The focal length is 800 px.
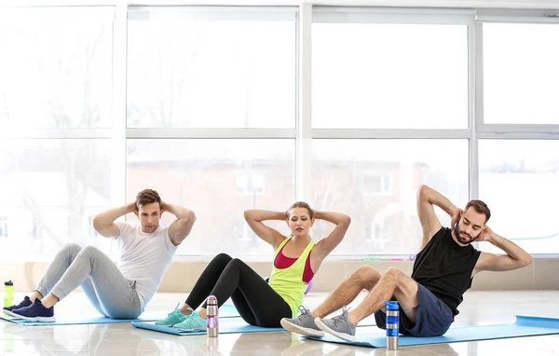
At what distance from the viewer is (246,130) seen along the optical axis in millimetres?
8016

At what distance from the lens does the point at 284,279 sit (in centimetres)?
488

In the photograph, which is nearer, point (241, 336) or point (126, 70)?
point (241, 336)

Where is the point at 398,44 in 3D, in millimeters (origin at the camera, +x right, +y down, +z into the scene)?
(1210, -1362, 8188)

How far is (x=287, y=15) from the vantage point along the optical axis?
803cm

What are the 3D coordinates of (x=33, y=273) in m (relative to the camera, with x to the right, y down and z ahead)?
(-2.36, 0.91, 7.70)

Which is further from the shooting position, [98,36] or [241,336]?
[98,36]

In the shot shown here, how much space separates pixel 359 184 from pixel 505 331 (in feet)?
11.0

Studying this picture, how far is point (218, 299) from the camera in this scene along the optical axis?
450cm

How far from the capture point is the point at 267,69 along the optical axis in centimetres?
807

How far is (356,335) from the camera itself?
4645 mm

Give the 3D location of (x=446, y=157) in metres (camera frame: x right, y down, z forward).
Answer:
(1.71, -0.21, 8.24)

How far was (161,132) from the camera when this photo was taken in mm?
7922

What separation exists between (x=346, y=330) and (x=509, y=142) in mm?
4832

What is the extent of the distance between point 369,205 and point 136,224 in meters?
3.25

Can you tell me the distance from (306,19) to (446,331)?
4055mm

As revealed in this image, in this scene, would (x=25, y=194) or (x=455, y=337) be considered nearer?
(x=455, y=337)

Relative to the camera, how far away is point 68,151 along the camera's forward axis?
7.98 m

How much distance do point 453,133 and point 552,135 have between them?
3.56 ft

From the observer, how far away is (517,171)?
330 inches

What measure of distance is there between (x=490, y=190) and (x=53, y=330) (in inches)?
199
